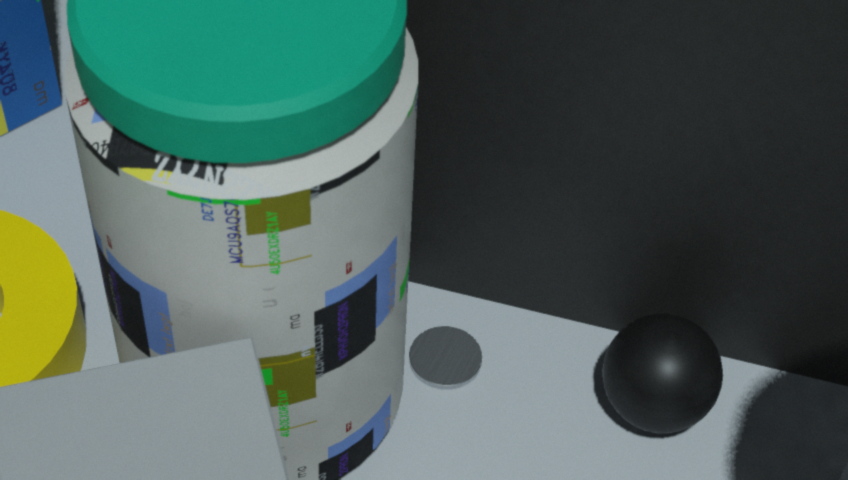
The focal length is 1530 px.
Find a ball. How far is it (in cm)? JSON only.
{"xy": [662, 373], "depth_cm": 37.4}
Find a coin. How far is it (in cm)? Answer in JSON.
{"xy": [445, 357], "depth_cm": 40.6}
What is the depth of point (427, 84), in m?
0.364
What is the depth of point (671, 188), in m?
0.368
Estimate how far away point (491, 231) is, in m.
0.398
